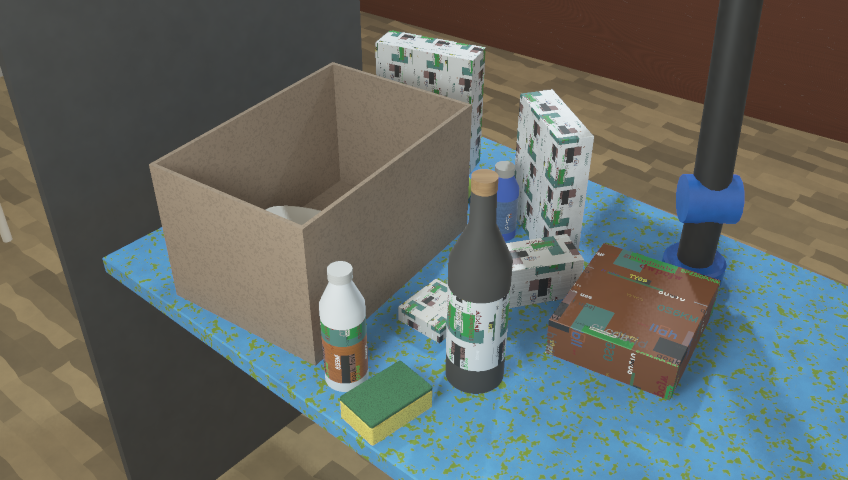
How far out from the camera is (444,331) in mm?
1167

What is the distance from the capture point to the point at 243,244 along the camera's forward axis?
42.95 inches

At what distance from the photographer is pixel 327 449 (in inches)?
79.73

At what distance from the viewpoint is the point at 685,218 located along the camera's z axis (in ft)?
3.919

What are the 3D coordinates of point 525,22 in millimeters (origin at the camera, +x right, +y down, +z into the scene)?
(438, -939, 3731)

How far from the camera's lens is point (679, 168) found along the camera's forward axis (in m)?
3.051

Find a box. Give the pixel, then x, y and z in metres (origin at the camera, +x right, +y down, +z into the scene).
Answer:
(543, 269), at (0.166, 0.041, 1.203)

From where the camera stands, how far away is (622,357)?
1.091m

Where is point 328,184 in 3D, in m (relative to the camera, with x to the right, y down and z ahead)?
(-0.163, -0.095, 1.473)

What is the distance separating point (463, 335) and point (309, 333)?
0.204 meters

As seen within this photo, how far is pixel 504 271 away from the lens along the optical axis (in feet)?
3.265

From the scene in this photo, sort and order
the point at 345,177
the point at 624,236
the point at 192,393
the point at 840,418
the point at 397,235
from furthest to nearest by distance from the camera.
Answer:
the point at 192,393 → the point at 345,177 → the point at 624,236 → the point at 397,235 → the point at 840,418

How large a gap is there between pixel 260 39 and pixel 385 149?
345 millimetres

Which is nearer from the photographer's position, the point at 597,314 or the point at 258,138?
the point at 597,314

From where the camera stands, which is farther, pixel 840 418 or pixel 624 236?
pixel 624 236

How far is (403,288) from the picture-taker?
4.154 feet

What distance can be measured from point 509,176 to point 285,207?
0.351 metres

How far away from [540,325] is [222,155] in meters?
0.508
